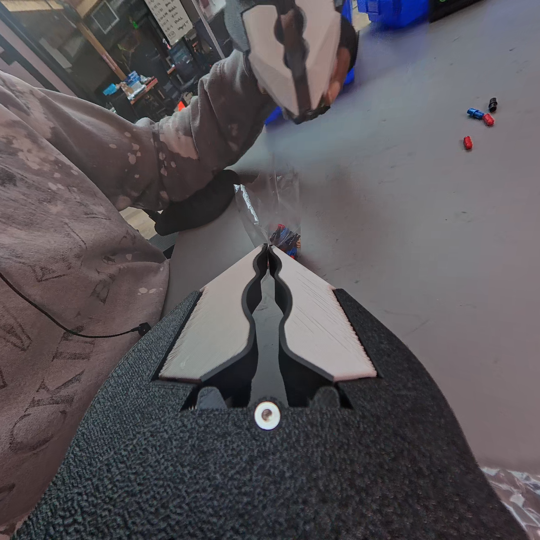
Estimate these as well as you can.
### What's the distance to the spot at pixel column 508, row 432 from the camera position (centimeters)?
10.4 centimeters.

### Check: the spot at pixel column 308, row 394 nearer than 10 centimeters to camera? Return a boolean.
True

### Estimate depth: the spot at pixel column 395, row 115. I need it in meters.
0.284 meters.

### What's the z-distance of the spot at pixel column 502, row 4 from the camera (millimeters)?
311 millimeters.

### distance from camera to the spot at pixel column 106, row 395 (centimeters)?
5.9 centimeters.

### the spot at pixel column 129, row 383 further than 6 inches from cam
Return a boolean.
False

